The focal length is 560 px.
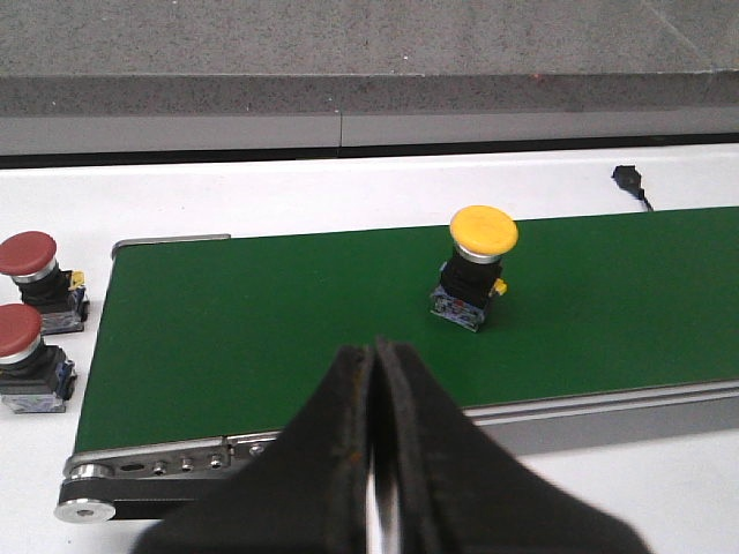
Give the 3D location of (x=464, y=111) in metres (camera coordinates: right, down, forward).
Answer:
(0.094, -0.140, 0.568)

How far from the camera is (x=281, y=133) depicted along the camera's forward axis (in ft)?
1.85

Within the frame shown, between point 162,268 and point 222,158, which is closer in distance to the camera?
point 162,268

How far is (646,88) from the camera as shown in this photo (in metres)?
0.57

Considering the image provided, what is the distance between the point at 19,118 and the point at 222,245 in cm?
27.0

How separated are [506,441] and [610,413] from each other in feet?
0.22

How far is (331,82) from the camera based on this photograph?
521 mm

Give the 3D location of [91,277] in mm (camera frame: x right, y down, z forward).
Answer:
(-223, 21, 456)

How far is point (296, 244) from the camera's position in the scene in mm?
400

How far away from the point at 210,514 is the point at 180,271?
13.10 inches

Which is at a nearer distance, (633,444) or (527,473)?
(527,473)

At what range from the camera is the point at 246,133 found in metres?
0.56

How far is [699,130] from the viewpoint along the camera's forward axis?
0.64 m

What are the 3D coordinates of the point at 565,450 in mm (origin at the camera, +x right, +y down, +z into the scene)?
(129, 132, 378)

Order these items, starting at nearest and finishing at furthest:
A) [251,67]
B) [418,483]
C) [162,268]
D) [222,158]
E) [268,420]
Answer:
[418,483] → [268,420] → [162,268] → [251,67] → [222,158]

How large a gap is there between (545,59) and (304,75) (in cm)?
23.9

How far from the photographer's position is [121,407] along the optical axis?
306mm

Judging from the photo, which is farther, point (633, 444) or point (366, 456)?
point (633, 444)

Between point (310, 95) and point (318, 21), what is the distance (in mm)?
112

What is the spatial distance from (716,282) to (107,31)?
561mm

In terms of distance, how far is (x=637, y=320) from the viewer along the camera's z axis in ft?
1.21

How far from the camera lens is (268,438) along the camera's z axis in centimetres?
30.0

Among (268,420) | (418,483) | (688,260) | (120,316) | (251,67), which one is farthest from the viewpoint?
(251,67)
